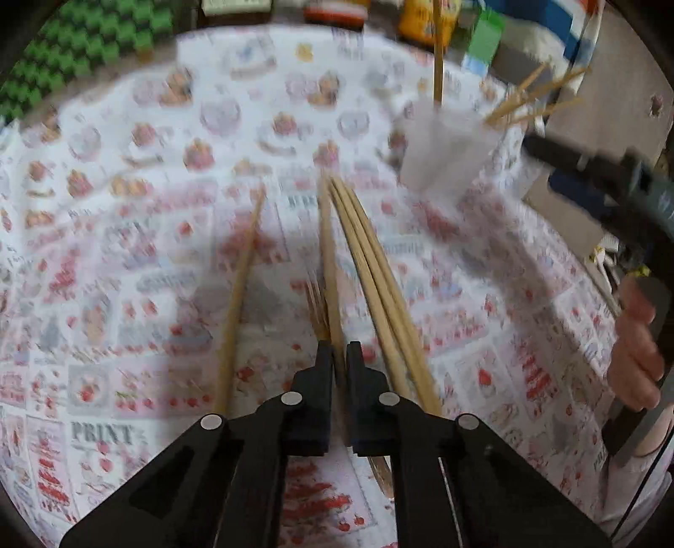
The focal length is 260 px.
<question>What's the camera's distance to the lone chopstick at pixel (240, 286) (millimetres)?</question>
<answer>156</answer>
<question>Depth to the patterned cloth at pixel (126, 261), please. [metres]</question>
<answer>0.150</answer>
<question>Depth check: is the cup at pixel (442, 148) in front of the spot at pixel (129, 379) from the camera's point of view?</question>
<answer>No</answer>
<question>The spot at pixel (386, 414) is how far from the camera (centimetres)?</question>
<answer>7.3</answer>
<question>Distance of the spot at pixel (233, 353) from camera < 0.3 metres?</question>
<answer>Yes</answer>
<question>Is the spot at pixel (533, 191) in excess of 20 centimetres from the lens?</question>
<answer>Yes</answer>
